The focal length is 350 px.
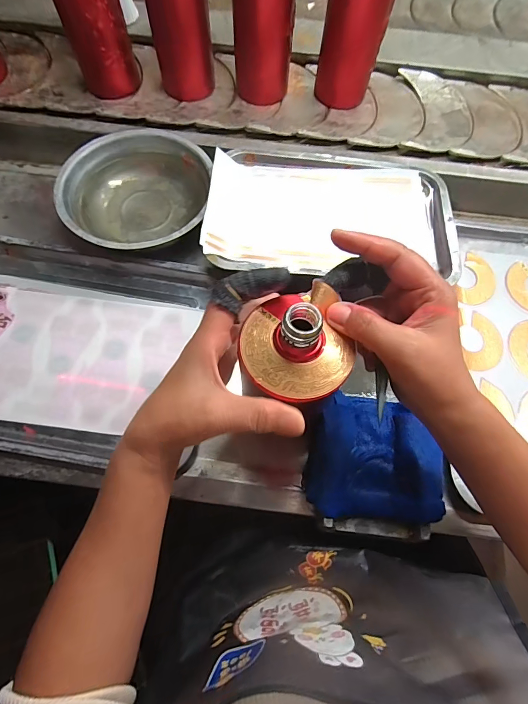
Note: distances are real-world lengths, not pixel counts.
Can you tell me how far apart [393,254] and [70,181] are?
44.4 cm

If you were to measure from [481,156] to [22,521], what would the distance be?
2.691 feet

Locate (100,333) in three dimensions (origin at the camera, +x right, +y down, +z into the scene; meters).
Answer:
(-0.199, -0.022, 0.433)

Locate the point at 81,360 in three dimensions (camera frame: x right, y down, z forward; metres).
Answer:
(-0.216, 0.010, 0.419)

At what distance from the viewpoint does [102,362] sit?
1.377 feet

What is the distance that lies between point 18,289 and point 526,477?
567 mm

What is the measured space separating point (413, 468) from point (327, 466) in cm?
8.3

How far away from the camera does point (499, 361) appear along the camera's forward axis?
44.1cm

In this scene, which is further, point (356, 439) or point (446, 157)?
point (446, 157)

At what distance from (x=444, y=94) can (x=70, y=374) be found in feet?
2.307

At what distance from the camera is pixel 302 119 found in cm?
55.4

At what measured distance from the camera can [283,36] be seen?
50.1 cm

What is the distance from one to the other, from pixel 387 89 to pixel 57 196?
0.540 meters

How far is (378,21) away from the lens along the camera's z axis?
476 mm

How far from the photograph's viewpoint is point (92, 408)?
39.7 cm

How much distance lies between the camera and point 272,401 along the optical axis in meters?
0.228

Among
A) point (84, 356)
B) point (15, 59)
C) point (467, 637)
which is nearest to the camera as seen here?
point (467, 637)

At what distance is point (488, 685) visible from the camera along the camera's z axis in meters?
0.190

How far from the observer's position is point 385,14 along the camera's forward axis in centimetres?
47.1

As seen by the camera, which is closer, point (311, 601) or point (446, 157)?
point (311, 601)

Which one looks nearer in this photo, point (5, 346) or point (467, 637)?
point (467, 637)

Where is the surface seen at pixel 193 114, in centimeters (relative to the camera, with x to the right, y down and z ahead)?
(-10.8, -36.4, 55.0)

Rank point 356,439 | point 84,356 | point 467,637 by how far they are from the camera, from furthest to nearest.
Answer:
point 84,356 > point 356,439 > point 467,637
